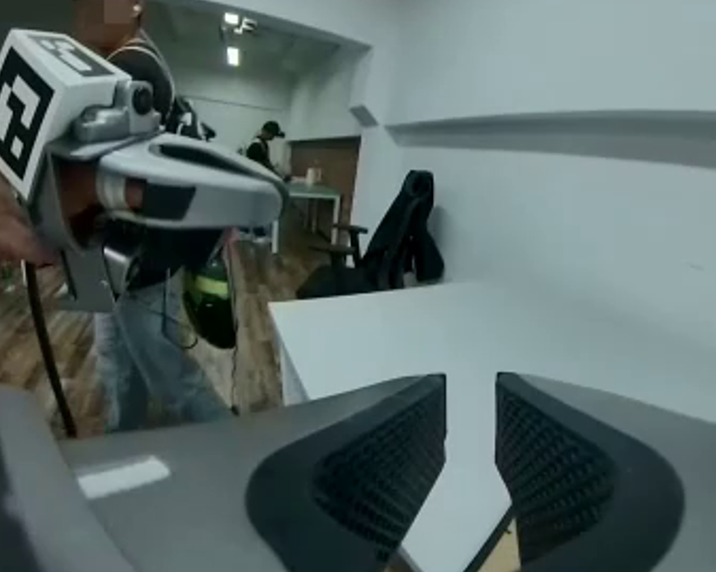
the surface at (595,164) camera depth (cm)	96.3
depth excess of the surface at (353,162) over the surface at (385,247) (cm)	175.2
which farther the surface at (321,211) vs the surface at (700,9)	surface at (321,211)
the surface at (714,64) distance from lens (cm)	37.6
